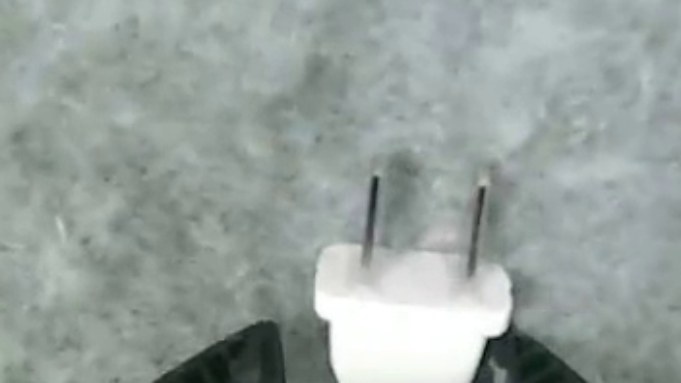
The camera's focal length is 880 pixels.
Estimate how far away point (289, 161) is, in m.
0.11
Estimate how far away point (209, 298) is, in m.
0.12
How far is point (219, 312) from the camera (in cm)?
12.4
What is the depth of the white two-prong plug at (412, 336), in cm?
11.5
